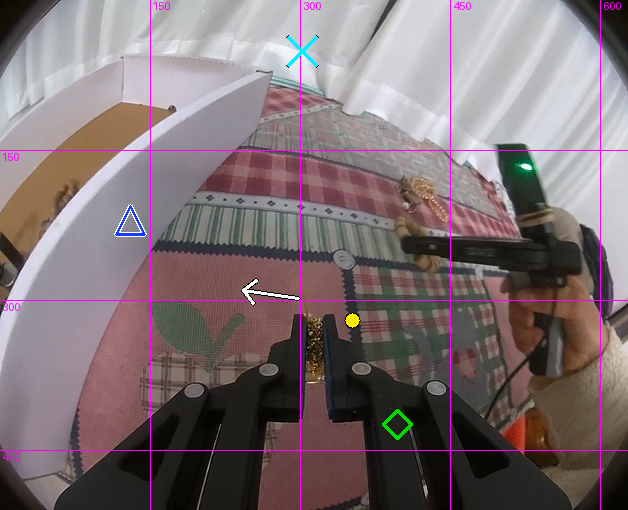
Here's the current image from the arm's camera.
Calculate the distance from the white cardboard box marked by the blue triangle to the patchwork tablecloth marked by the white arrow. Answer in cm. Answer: 10.9 centimetres
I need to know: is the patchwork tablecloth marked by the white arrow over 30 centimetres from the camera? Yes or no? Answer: no
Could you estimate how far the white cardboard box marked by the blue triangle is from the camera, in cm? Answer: 13.5 centimetres
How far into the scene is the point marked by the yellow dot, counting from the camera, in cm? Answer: 21.4 centimetres
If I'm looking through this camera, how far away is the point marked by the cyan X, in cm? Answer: 41.8 centimetres
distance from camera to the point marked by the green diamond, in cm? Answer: 5.0 centimetres
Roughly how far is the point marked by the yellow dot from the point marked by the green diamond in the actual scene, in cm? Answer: 16.5 centimetres
